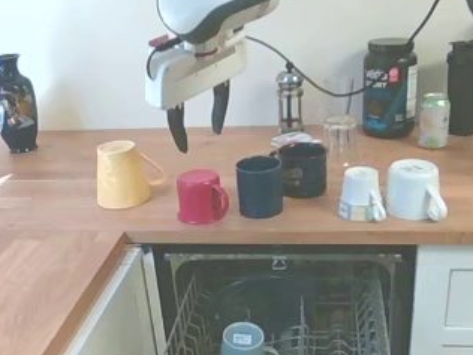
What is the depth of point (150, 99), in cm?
88.7
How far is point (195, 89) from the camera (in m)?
0.922
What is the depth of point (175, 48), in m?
0.876
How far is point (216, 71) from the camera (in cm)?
94.4
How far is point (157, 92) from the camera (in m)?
0.870
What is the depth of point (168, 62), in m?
0.856
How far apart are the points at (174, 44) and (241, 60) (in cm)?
15.4
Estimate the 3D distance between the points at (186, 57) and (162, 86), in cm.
5.8
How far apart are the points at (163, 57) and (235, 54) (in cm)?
15.2
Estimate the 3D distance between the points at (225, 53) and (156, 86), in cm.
14.6
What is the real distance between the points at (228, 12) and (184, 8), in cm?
5.7
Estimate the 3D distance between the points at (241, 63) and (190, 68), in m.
0.120
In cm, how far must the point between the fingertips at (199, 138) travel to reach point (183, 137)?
5.9
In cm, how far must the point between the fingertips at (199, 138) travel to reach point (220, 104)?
6.8
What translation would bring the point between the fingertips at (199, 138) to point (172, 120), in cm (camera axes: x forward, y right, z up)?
-6.6, -4.0, 2.2
